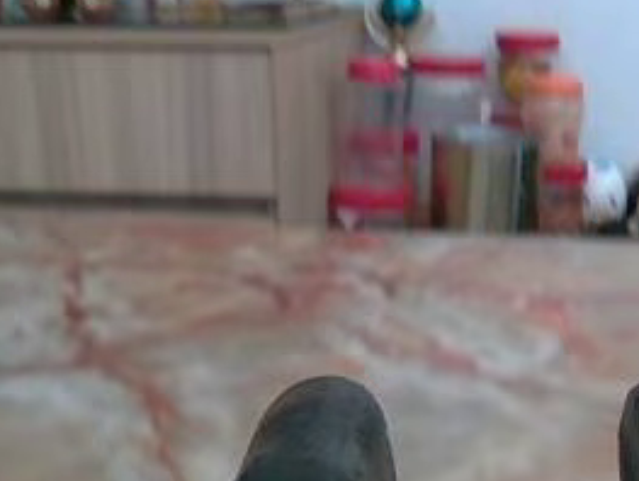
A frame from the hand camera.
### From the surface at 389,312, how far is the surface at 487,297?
Best guess: 3 in.

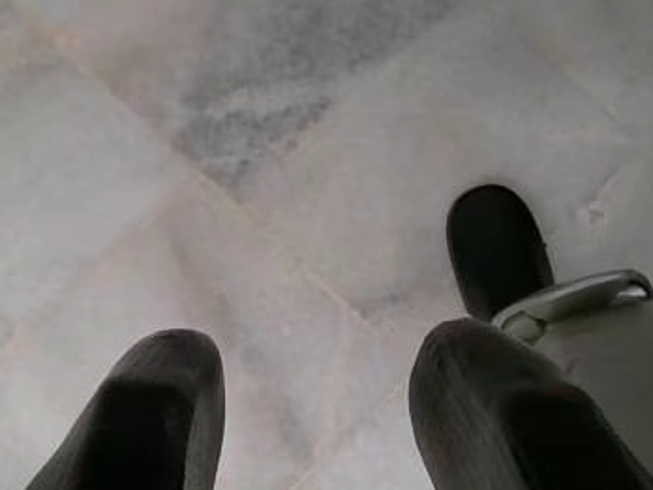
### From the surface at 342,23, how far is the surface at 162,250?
Best guess: 10 in.

